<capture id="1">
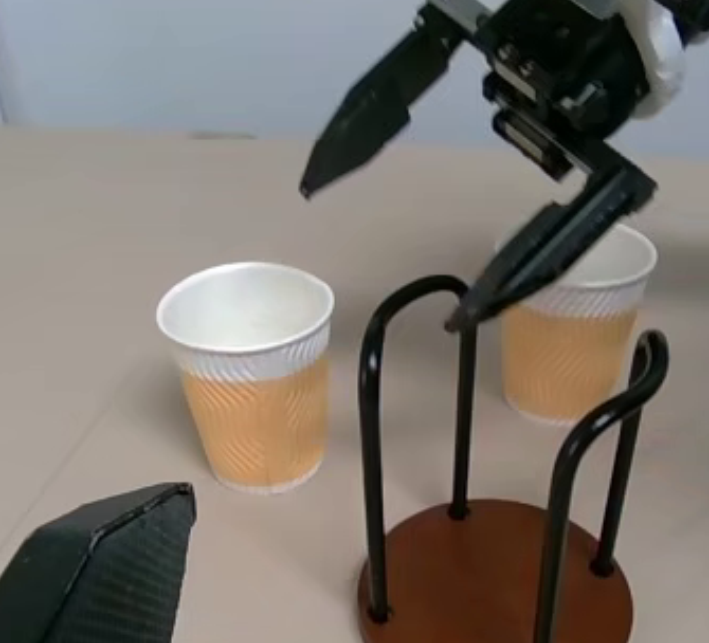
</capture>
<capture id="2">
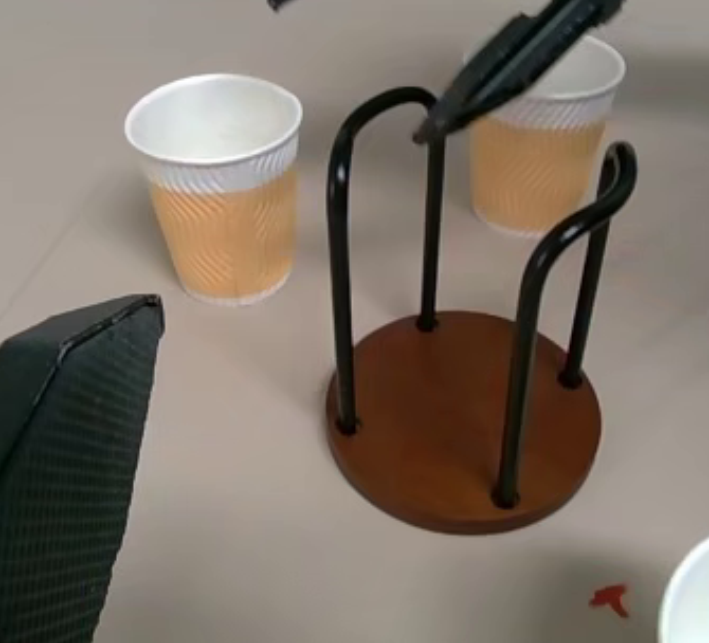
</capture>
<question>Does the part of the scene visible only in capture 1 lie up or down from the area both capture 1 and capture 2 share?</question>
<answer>up</answer>
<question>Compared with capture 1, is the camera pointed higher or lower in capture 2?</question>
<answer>lower</answer>
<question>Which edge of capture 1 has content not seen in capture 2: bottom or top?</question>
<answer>top</answer>
